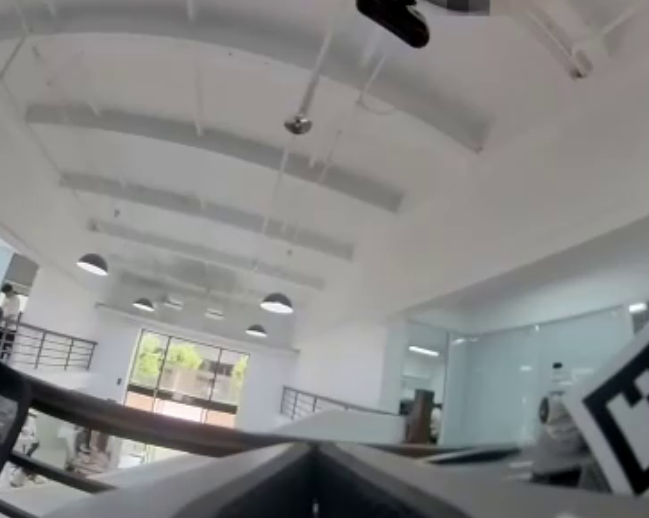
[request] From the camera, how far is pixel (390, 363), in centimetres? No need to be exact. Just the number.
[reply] 345
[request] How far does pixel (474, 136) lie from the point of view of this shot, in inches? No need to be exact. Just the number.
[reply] 97
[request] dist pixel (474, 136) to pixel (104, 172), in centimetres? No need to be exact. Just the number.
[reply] 510
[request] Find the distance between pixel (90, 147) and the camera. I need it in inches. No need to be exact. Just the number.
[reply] 123
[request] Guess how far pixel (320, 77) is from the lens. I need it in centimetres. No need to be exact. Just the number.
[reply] 214
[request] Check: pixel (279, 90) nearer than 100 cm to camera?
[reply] No.
